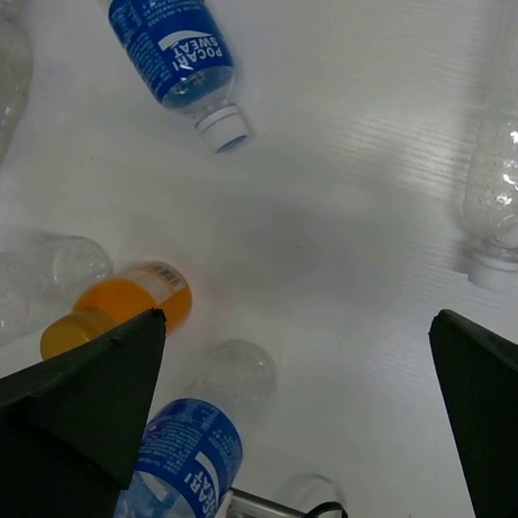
Horizontally, the orange bottle seen at 153,284 is offset from the gripper to the left.
The remaining forward travel before the fingers are even with the orange bottle seen at 153,284 is five inches.
Counting only the direction the gripper points, the blue-labelled bottle seen at 165,28 is ahead of the jaw tips by eight inches.
